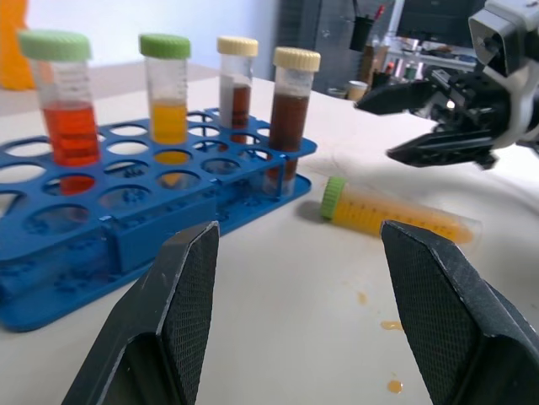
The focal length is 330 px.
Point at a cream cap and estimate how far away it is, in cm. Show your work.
Position in the image: (289, 58)
Edge pixels: (275, 56), (319, 62)
Size in pixels = √((319 - 275)² + (62 - 56)²) = 44 px
Real size ≈ 3.3 cm
Distance from the camera = focal length · real size / size in pixels = 330 · 3.3 / 44 = 24.8 cm
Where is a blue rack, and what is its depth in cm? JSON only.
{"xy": [76, 272], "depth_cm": 18.9}
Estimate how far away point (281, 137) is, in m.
0.270
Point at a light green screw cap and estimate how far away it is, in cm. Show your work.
Position in the image: (335, 183)
Edge pixels: (323, 217), (338, 177)
Size in pixels = √((338 - 323)² + (217 - 177)²) = 43 px
Real size ≈ 3.5 cm
Distance from the camera = focal length · real size / size in pixels = 330 · 3.5 / 43 = 26.9 cm
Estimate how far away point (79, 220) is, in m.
0.170
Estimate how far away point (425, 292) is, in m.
0.075
